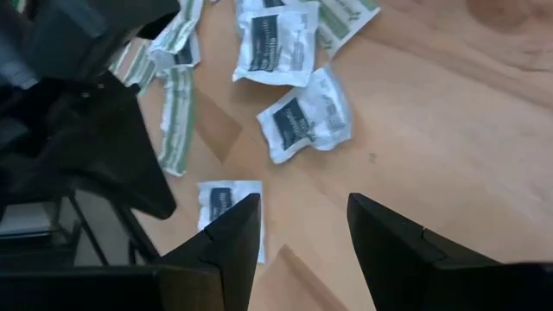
Are the fingertips left or right of the dark printed label at column 265, row 53 from this viewpoint? right
In this shot from the gripper camera, is the white packet at column 306, row 121 misaligned by more than 0.0078m from the direction the gripper points? Yes.
On screen, must the white packet at column 306, row 121 move down or up to reach the dark printed label at column 265, row 53? up
Is 0.05m of forward travel too little to carry the fingertips to the point where they line up with the white packet at column 306, row 121? Yes.
